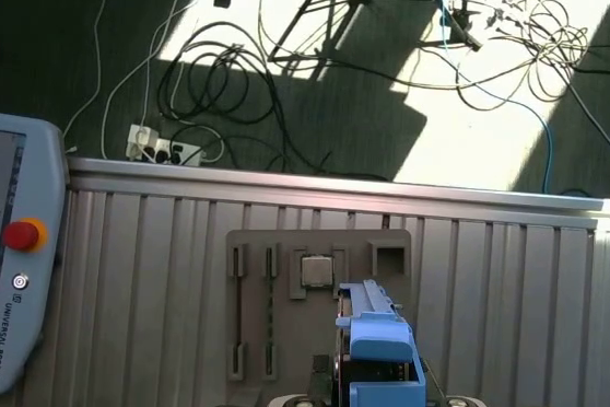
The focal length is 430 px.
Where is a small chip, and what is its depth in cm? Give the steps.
Position in the image: (314, 269)
Opposite edges: (317, 255), (317, 287)
Span in the image = 287 − 255 = 32 px
Real span ≈ 3.5 cm
Distance from the camera = focal length × real span ÷ span in the image = 430 × 3.5 ÷ 32 = 47.0 cm
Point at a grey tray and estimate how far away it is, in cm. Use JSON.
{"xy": [258, 300], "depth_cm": 48.0}
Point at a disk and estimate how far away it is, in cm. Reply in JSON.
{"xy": [377, 348], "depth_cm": 12.3}
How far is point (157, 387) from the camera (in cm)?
48.6
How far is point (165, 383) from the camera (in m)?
0.486
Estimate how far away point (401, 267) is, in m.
0.484
